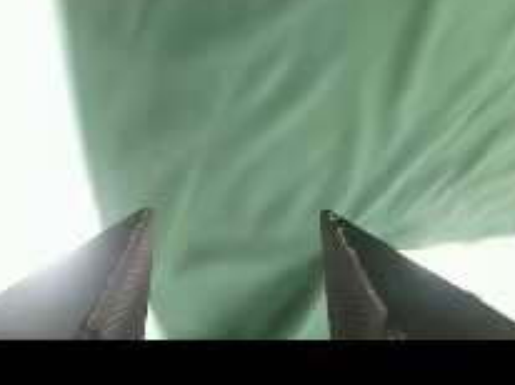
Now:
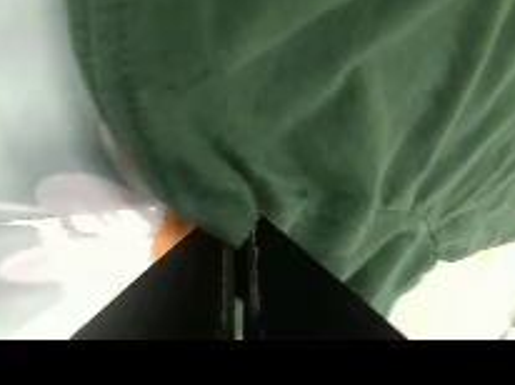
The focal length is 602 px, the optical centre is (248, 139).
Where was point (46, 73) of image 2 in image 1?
[85, 162]
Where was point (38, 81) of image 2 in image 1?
[82, 166]
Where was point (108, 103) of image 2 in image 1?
[119, 172]
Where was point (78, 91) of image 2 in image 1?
[103, 168]
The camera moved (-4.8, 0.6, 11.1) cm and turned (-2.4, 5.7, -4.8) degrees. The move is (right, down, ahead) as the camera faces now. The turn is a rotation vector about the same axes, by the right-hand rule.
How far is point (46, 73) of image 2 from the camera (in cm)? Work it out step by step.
Match in image 1: (85, 162)
Lens distortion: small
With the camera's turn undone = (85, 162) rotated by (2.4, -5.7, 4.8) degrees = (18, 120)
Shift in y = 120 − 73 = 47 px
Pixels from centre = 120 − 139 = -19 px
Depth = (focal length × move down − pixels from centre × move ahead) / shift = (602 × 0.6 − (-19) × 11.1) / 47 = (361.2 − (-210.9)) / 47 = 572.1 / 47 = 12.2 cm
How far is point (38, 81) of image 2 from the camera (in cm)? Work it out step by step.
Match in image 1: (82, 166)
Lens distortion: small
With the camera's turn undone = (82, 166) rotated by (2.4, -5.7, 4.8) degrees = (15, 124)
Shift in y = 124 − 81 = 43 px
Pixels from centre = 124 − 139 = -15 px
Depth = (focal length × move down − pixels from centre × move ahead) / shift = (602 × 0.6 − (-15) × 11.1) / 43 = (361.2 − (-166.5)) / 43 = 527.7 / 43 = 12.3 cm
